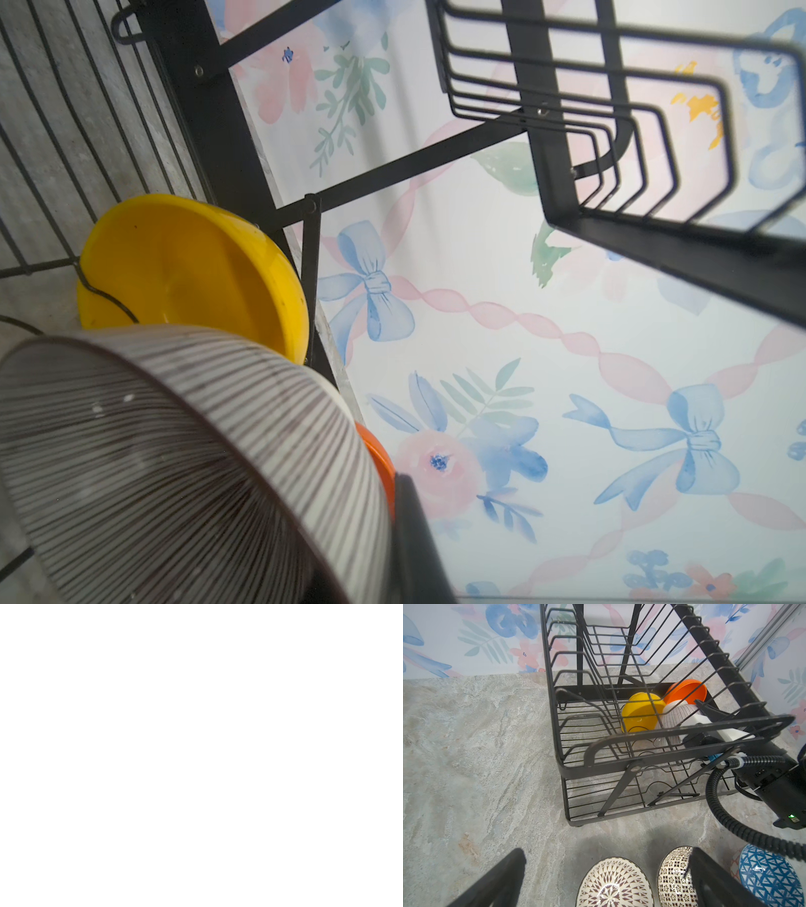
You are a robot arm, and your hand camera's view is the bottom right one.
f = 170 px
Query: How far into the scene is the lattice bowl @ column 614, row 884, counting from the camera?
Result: 284 mm
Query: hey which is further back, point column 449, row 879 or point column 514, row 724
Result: point column 514, row 724
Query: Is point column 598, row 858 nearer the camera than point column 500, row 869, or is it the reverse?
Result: point column 500, row 869
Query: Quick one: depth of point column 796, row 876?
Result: 292 mm
